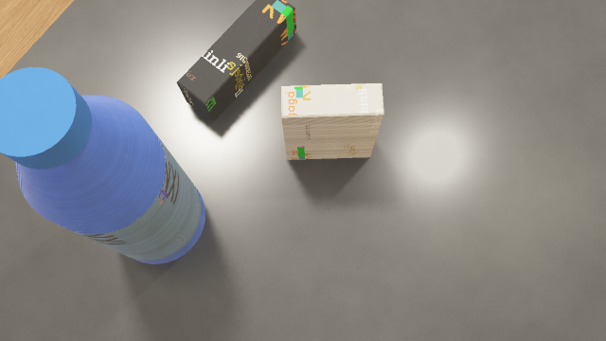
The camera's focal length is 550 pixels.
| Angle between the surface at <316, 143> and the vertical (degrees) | 0 |
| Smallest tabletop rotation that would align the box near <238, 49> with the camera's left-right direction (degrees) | 51 |
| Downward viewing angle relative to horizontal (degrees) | 73 |
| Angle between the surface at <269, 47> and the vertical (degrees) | 0 |
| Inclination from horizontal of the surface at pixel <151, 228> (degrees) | 90 |
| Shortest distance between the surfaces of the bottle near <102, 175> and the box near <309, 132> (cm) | 5.4 |
